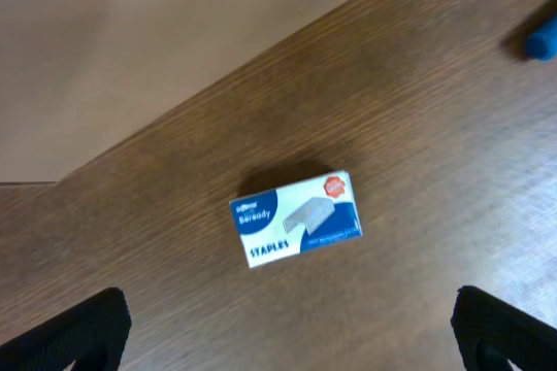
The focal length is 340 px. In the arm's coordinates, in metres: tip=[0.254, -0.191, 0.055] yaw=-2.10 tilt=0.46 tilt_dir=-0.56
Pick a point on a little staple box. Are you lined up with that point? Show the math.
Little staple box: pixel (297, 218)
Spot straight below the gripper: (291, 256)
Error right in the image ≈ 0.002 m
Error up in the image ≈ 0.020 m
Image right, in the arm's axes = (cos(yaw), sin(yaw)) = (cos(-2.10), sin(-2.10)) = (-0.505, -0.863)
Image up, in the arm's axes = (-sin(yaw), cos(yaw)) = (0.863, -0.505)
Move = error right * image right + error up * image up = 0.002 * (-0.505, -0.863) + 0.020 * (0.863, -0.505) = (0.016, -0.012) m
Target = tip + move = (0.254, -0.191) + (0.016, -0.012) = (0.270, -0.203) m
Distance to move = sqrt(0.016^2 + (-0.012)^2) = 0.02000 m
Lined up (within 0.02 m)? 0.02000 >= 0.02, so no
